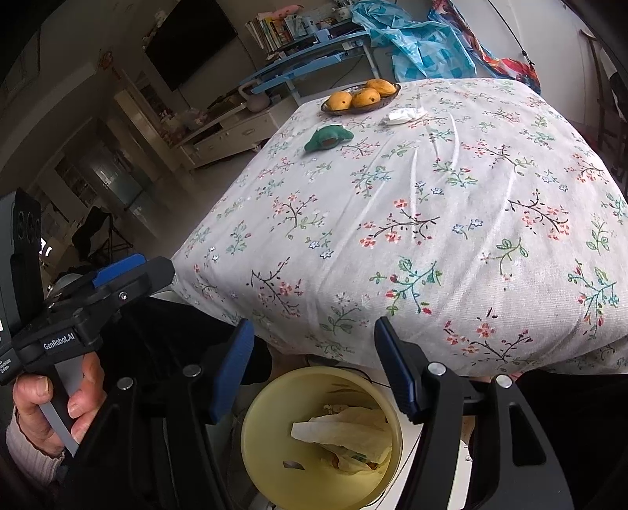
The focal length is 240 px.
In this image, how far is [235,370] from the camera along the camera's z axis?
0.08 m

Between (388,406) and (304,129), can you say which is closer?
(388,406)

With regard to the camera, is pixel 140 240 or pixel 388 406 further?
pixel 140 240

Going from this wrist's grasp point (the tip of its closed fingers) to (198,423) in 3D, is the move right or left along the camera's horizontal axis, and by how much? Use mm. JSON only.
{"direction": "left", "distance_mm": 33}

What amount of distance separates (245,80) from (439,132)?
52.95 inches

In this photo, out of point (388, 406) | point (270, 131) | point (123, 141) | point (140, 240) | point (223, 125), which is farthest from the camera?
point (123, 141)

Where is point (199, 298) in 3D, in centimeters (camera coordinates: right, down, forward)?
(-14.3, 4.4, 27.8)

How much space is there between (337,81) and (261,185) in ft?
4.82

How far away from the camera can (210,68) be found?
1478 millimetres

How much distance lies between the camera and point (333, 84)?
1.28 metres

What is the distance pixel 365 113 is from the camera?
0.33 metres

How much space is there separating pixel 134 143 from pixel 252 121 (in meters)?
3.09

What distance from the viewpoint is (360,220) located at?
7.24 inches

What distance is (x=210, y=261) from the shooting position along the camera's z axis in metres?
0.23

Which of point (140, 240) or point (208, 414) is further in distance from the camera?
point (140, 240)

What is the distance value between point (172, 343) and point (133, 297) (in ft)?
0.65

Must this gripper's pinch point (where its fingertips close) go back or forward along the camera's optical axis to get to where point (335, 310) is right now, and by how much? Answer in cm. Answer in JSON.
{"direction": "forward", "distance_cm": 2.7}

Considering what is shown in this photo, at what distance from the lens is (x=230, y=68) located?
1.44 m

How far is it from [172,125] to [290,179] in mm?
2695

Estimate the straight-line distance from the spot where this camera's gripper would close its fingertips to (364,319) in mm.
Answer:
35

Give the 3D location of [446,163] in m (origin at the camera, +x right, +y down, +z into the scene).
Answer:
(0.122, -0.092, 0.183)

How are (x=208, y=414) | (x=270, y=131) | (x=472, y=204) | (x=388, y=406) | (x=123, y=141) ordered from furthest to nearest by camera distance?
(x=123, y=141)
(x=270, y=131)
(x=388, y=406)
(x=472, y=204)
(x=208, y=414)

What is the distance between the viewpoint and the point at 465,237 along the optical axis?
132mm

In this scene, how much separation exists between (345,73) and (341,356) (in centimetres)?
164.0

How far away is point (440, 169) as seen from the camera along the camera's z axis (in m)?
0.18

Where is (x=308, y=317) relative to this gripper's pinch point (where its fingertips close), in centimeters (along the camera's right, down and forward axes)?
(-0.5, 0.3, 4.5)

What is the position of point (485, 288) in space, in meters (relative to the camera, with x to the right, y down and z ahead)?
(0.094, 0.014, 0.107)
